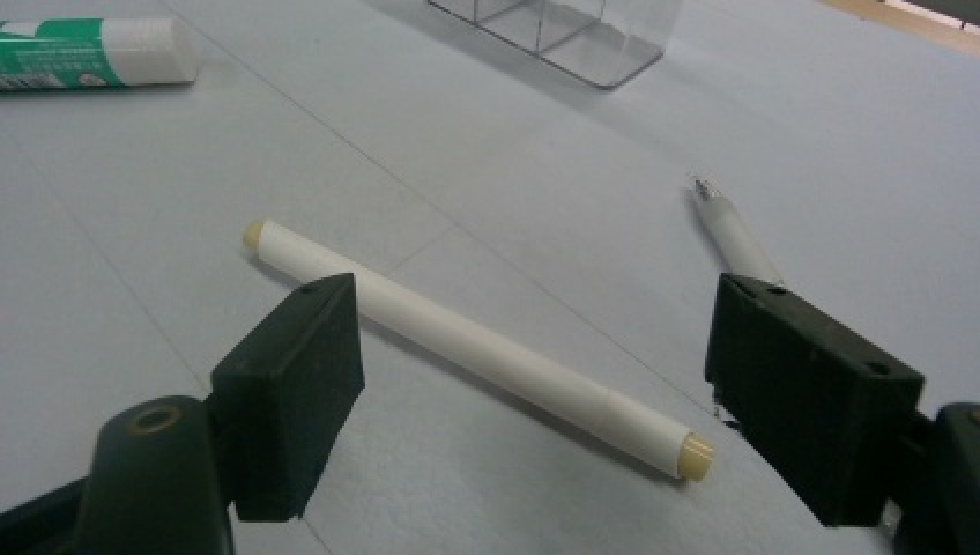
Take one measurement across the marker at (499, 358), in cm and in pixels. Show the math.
True span ≈ 14.8 cm
Opposite edges: (250, 227), (708, 468)
Apparent span = √((708 - 250)² + (468 - 227)²) = 518 px
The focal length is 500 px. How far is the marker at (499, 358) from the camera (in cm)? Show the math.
Distance from the camera = focal length · true span / apparent span = 500 · 14.8 / 518 = 14.3 cm
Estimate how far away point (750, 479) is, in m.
0.131
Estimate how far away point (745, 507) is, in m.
0.127
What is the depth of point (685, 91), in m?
0.241
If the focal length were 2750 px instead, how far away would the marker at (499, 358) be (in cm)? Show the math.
Distance from the camera = focal length · true span / apparent span = 2750 · 14.8 / 518 = 78.6 cm
